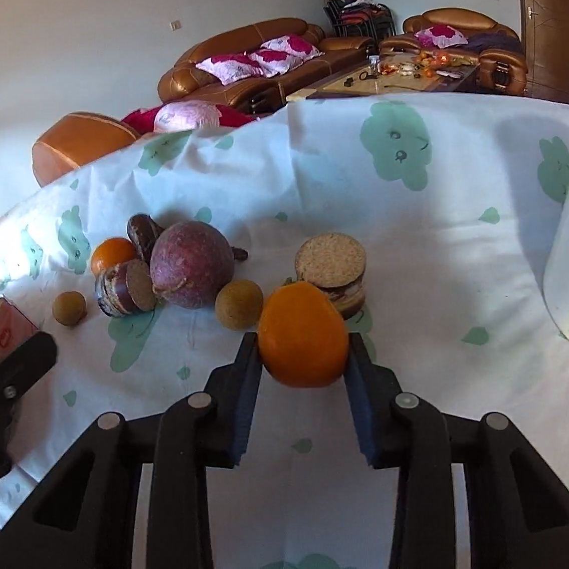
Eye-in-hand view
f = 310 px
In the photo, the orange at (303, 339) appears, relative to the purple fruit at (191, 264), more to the right.
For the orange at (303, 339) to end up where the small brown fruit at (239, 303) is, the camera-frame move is 31mm to the left, 6mm up and 45mm forward.
